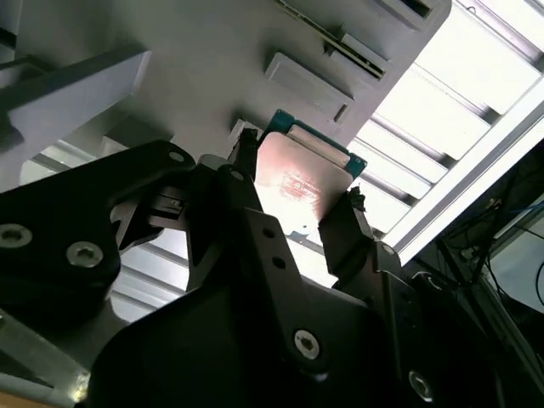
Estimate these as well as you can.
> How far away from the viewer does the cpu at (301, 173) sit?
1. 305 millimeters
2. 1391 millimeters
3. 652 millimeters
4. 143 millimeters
4. 143 millimeters
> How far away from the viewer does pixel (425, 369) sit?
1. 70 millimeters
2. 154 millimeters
1. 70 millimeters
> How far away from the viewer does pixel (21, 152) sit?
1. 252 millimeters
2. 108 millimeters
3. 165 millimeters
2. 108 millimeters
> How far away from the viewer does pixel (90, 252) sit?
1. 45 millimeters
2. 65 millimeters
2. 65 millimeters
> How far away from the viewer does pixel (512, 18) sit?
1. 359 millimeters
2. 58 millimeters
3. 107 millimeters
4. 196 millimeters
4. 196 millimeters
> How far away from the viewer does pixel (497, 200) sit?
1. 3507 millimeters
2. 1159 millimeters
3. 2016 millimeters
2. 1159 millimeters
